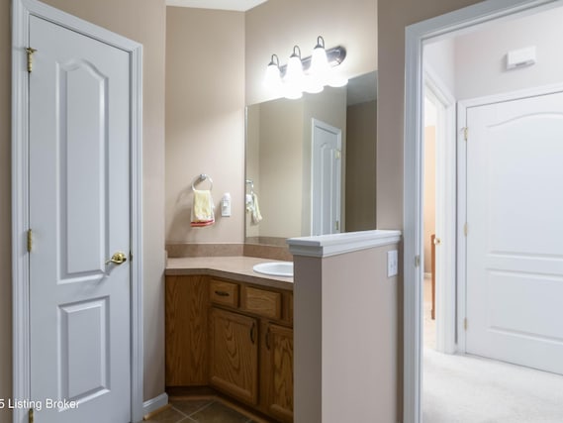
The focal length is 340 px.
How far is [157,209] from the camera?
213 centimetres

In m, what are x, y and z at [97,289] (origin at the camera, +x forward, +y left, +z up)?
(1.82, 0.97, -0.41)

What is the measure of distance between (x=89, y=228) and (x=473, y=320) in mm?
2920

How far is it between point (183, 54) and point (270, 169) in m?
1.14

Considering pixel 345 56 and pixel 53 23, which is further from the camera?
pixel 345 56

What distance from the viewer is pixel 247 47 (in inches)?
112

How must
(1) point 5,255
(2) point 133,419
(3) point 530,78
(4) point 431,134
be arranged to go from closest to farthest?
(1) point 5,255 < (2) point 133,419 < (3) point 530,78 < (4) point 431,134

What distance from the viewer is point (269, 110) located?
106 inches

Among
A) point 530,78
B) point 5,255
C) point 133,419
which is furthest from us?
point 530,78

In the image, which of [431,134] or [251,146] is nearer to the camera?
[251,146]

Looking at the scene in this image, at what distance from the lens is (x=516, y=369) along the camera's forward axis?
2618 millimetres

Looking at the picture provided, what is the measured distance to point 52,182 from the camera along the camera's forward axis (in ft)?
5.41

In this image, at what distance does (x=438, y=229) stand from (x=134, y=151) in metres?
2.45

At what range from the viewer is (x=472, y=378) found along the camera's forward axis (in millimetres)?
2443

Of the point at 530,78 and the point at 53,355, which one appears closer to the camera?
the point at 53,355

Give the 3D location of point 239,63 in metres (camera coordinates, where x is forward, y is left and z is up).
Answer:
(2.85, 0.34, 1.22)

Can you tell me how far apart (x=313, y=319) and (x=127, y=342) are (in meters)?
1.30

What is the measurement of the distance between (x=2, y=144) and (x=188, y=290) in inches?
48.6

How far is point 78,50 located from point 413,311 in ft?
6.88

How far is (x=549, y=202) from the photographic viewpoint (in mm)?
2519

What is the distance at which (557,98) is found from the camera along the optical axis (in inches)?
98.1

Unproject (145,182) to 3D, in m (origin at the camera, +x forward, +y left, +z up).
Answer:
(2.06, 0.81, 0.17)

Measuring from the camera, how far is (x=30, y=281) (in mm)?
1570
